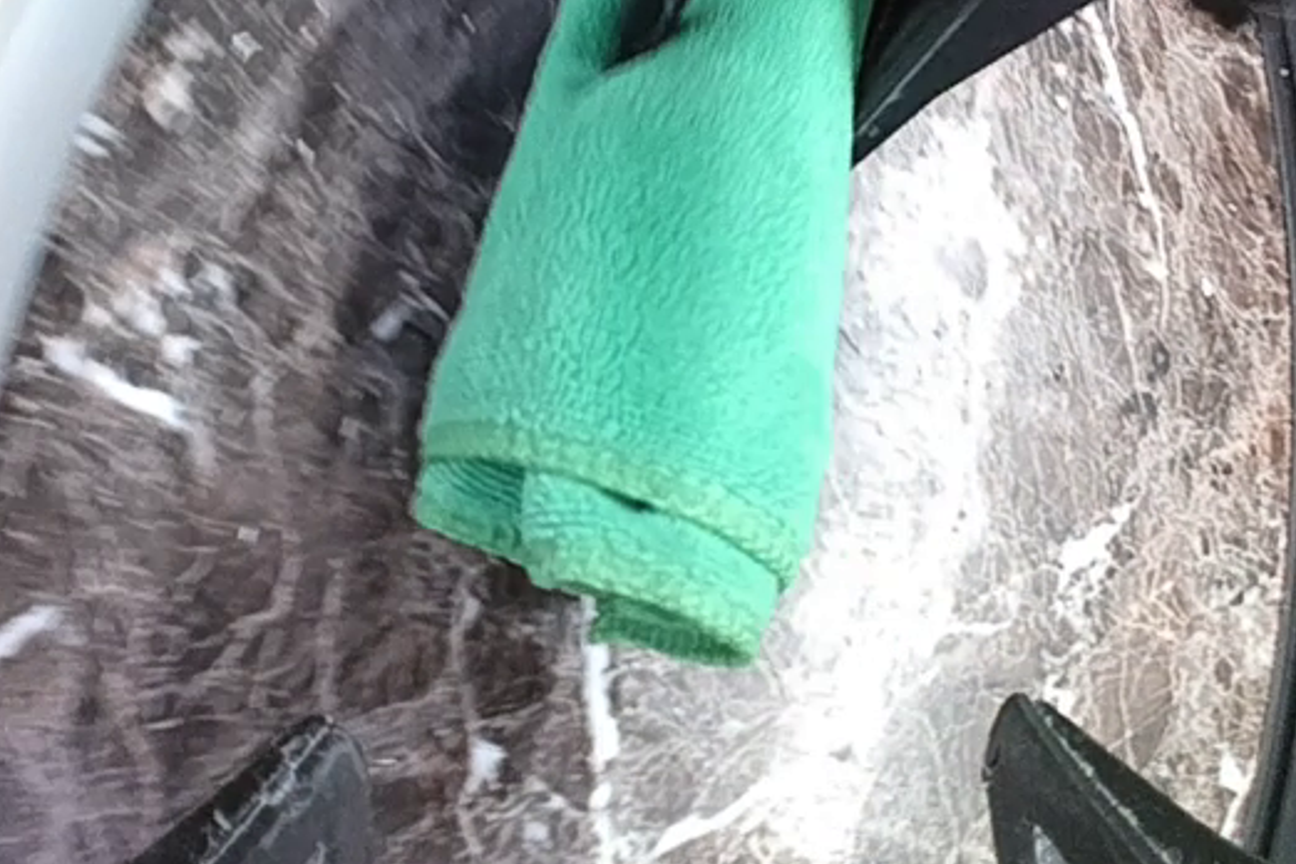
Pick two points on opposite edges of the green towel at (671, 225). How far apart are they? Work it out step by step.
True span ≈ 5.4 cm
Endpoints: (499, 191), (843, 260)
Span in pixels = √((843 - 499)² + (260 - 191)²) = 351 px
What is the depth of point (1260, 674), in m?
0.191
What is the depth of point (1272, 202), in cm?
23.3
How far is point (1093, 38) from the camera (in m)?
0.233
